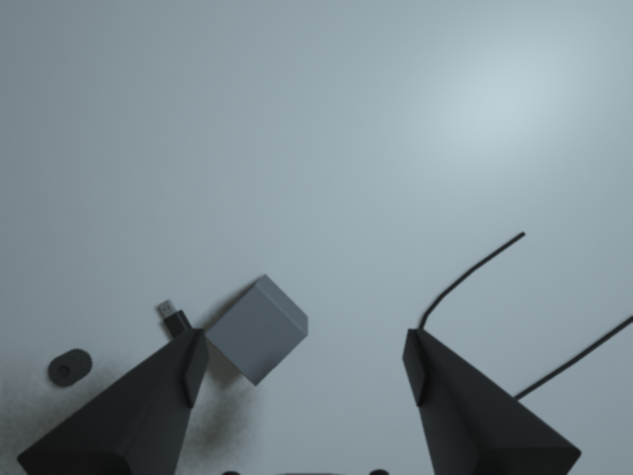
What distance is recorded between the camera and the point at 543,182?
0.274 metres

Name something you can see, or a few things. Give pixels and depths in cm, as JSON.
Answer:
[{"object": "gear", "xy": [69, 367], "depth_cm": 25.1}, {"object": "plug", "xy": [174, 319], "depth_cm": 25.7}, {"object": "cube", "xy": [259, 330], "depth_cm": 22.0}]

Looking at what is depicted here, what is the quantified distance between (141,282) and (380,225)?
197 millimetres

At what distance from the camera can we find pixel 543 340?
10.91 inches

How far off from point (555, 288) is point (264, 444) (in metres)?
0.273

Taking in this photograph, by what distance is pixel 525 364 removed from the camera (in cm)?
27.7

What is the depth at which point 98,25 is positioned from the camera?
260 millimetres

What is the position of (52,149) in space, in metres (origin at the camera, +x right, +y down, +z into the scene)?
(-0.208, -0.069, 0.261)

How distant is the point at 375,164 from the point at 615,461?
0.323 m

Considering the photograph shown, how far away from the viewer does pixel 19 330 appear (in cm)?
26.4

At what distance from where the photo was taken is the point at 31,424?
0.266 meters

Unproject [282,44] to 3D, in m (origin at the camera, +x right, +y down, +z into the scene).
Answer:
(-0.027, -0.154, 0.265)

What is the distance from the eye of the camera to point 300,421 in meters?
0.273

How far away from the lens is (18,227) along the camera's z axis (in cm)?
26.2

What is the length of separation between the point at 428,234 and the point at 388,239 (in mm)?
34
